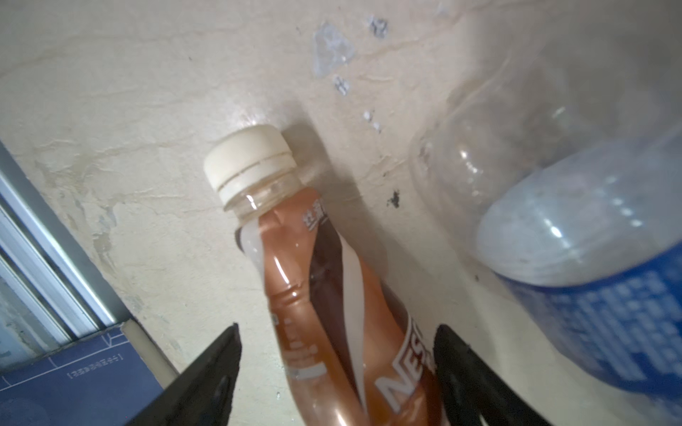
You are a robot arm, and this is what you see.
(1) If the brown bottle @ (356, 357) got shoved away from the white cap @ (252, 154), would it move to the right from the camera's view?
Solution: yes
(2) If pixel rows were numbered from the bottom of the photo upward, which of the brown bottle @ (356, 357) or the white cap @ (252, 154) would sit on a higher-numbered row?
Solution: the white cap
